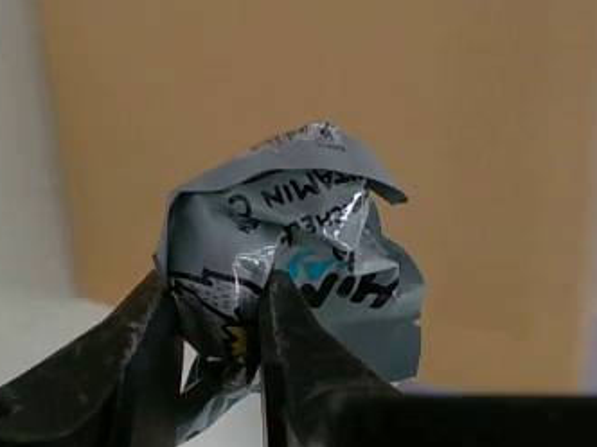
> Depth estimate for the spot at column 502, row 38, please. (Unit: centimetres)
Around 25.7 centimetres.
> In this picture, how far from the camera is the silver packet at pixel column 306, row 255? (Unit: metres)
It's about 0.144 metres away.
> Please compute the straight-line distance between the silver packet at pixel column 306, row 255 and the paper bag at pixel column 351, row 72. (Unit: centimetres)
I'd say 15.5 centimetres.
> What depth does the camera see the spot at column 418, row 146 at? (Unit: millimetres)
Maybe 283 millimetres.
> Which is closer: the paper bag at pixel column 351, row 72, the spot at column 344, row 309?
the spot at column 344, row 309
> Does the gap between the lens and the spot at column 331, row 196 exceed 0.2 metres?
No
